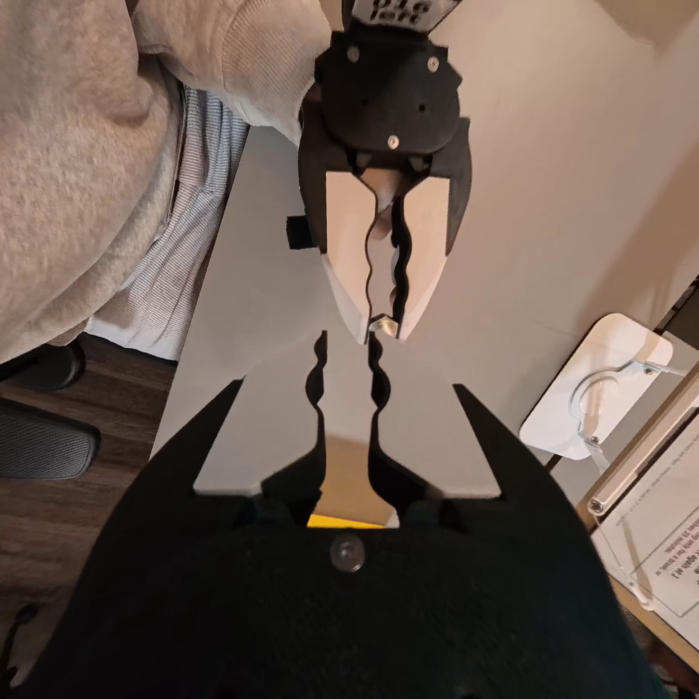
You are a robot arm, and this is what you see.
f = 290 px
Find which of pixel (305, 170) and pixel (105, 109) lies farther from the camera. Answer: Farther: pixel (105, 109)
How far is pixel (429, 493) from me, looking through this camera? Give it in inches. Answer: The camera is 2.6 inches from pixel (429, 493).
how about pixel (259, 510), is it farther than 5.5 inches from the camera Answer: No.
